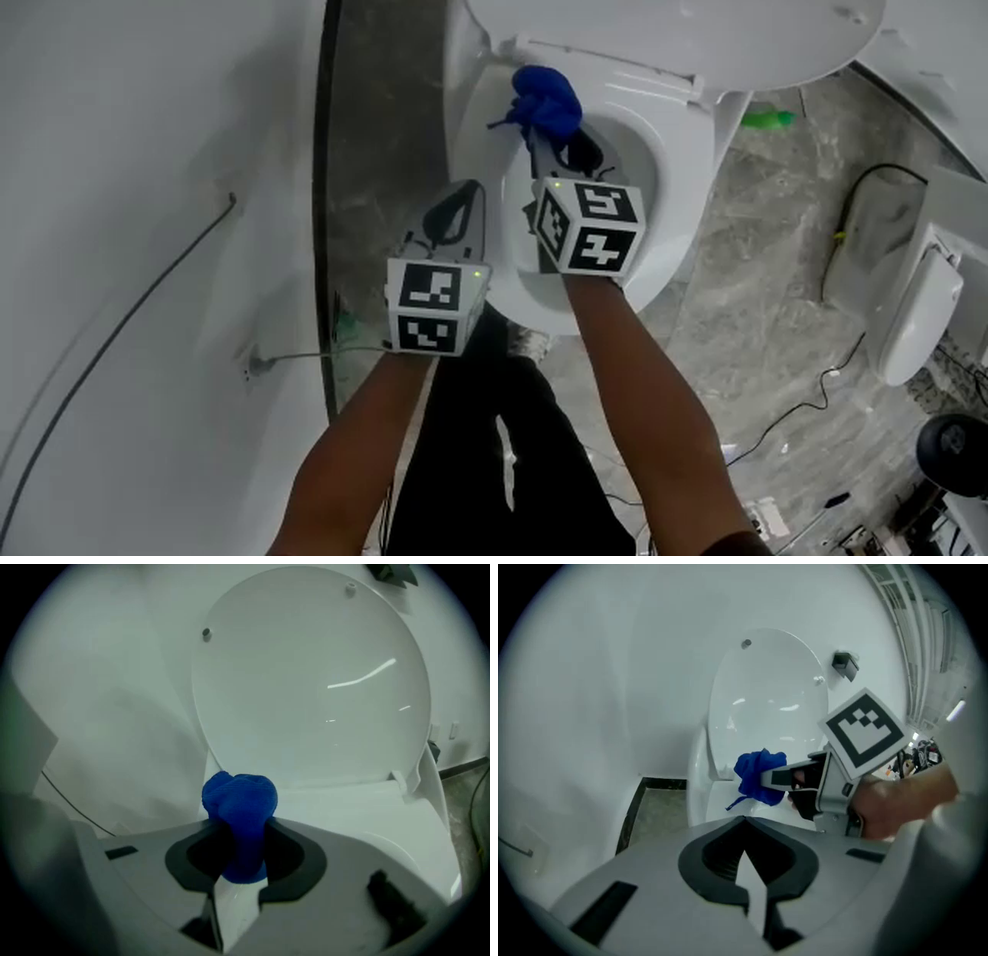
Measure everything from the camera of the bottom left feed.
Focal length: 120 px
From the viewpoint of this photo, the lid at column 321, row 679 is 0.114 m away.
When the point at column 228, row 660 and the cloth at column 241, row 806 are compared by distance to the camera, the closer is the cloth at column 241, row 806.
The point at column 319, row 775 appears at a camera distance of 0.151 m.
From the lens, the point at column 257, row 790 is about 0.084 m away.
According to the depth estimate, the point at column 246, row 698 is 0.159 m from the camera.
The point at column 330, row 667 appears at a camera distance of 0.102 m.
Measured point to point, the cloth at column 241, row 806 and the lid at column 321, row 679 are 0.169 m apart.
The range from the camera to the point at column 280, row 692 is 0.140 m.
